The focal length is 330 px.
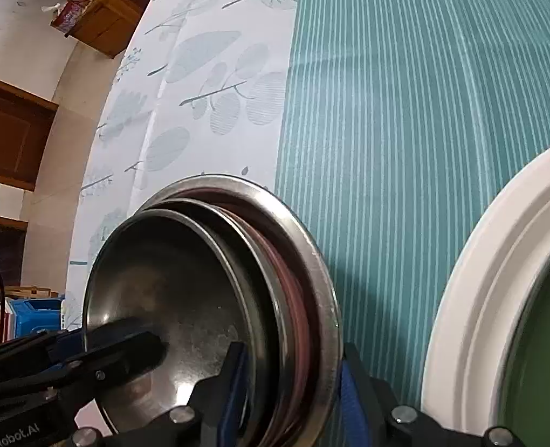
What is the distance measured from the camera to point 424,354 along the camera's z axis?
0.13 metres

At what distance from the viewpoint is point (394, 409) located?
0.07 m

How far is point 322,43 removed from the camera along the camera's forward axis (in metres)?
0.21

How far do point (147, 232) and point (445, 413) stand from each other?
0.15 metres

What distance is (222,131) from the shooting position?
22.9cm

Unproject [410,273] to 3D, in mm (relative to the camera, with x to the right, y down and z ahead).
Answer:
(64, 23, 146)

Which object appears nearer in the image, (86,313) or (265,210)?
(265,210)

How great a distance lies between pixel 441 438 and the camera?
5.9 centimetres

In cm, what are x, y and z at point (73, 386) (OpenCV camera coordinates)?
(-8.8, 6.5, 10.9)

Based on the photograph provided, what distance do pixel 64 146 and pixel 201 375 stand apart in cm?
282.8

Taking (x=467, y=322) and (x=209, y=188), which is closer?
(x=467, y=322)

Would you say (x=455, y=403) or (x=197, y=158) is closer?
(x=455, y=403)

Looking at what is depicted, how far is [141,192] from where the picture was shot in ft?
0.86

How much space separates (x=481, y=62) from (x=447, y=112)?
4.4 centimetres

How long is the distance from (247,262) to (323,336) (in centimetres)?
3.7

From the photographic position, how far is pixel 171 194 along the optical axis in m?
0.16

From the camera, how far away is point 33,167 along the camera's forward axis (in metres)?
2.52

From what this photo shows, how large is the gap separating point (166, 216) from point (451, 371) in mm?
133

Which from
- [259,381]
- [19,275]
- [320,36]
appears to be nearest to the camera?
[259,381]

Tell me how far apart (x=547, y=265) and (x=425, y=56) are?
0.14 metres

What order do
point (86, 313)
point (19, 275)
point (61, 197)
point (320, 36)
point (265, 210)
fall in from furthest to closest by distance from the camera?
point (19, 275)
point (61, 197)
point (320, 36)
point (86, 313)
point (265, 210)

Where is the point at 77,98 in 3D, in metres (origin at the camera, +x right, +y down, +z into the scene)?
(-1.727, -1.149, 2.392)

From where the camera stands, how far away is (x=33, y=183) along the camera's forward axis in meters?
2.53
